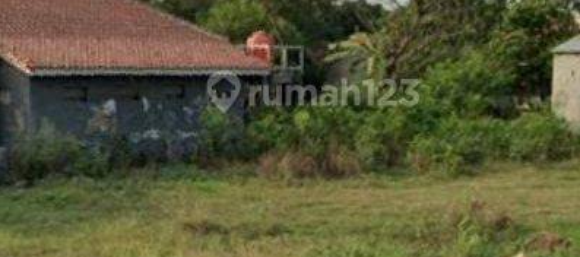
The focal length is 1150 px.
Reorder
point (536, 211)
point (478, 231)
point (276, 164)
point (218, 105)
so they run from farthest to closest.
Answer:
point (218, 105)
point (276, 164)
point (536, 211)
point (478, 231)

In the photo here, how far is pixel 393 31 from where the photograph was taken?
115ft

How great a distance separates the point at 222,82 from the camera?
26.3 meters

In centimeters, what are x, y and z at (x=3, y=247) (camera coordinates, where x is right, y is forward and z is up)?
(-329, 1337, -136)

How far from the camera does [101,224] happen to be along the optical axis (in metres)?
15.4

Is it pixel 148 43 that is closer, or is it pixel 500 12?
pixel 148 43

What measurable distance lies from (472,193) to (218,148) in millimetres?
6841

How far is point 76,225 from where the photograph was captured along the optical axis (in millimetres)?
15364

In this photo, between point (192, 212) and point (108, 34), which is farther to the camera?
point (108, 34)

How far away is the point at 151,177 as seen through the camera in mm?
21814

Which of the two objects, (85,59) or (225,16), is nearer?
(85,59)

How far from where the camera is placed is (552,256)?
12067 millimetres

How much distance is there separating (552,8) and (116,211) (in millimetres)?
23864

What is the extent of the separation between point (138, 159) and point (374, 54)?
41.4ft

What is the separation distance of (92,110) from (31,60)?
1845mm

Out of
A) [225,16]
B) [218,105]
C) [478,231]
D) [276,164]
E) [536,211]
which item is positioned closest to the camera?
[478,231]

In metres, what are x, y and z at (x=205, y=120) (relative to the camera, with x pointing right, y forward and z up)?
(-1.81, 24.69, 0.17)

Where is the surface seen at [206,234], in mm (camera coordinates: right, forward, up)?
(-1030, 14368, -1310)

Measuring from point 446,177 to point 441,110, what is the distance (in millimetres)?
4956

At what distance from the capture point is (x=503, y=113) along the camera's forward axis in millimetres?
32329

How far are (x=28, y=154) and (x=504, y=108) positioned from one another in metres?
15.6

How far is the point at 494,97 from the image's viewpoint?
3076 cm

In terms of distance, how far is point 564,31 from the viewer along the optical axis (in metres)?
37.4
